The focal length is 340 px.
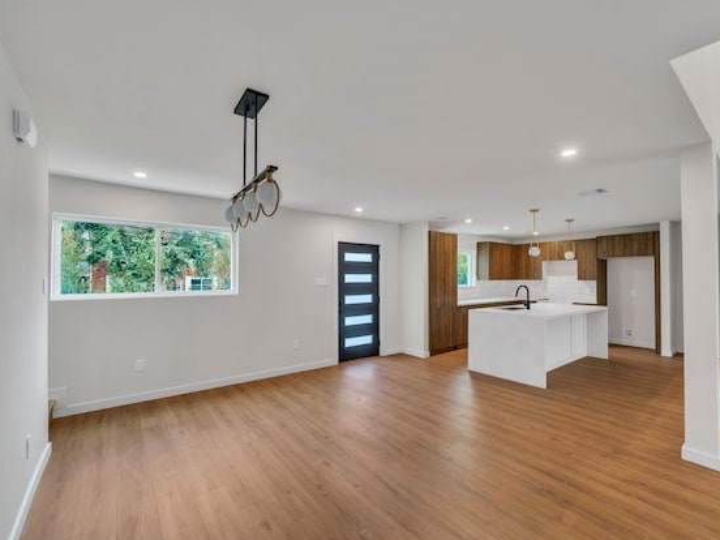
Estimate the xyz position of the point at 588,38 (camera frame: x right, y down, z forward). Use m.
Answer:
(0.95, -0.96, 1.38)

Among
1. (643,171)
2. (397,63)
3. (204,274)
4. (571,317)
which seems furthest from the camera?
(571,317)

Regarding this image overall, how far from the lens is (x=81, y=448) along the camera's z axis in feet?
9.70

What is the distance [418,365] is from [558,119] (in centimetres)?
416

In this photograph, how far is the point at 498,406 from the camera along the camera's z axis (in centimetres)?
365

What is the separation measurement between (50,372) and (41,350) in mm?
1237

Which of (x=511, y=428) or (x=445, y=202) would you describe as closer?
(x=511, y=428)

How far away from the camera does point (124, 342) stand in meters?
3.89

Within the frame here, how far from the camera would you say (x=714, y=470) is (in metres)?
2.34

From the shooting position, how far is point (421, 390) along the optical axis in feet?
13.8

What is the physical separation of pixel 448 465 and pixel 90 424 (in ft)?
10.9

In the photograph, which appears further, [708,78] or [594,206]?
[594,206]

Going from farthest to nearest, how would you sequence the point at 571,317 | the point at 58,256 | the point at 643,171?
the point at 571,317, the point at 58,256, the point at 643,171

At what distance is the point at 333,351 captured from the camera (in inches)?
218

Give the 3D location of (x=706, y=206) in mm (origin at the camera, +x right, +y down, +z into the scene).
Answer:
(2500, -455, 2350)

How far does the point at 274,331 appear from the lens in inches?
195

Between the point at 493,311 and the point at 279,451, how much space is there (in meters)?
3.47

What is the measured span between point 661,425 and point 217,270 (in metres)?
5.13

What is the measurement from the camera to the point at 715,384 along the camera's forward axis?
2310mm

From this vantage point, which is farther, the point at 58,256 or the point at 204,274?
the point at 204,274

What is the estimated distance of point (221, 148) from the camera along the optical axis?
2714 mm

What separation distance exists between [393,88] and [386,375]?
157 inches

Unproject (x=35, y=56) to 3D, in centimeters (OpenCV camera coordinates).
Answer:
(-147, -97, 165)
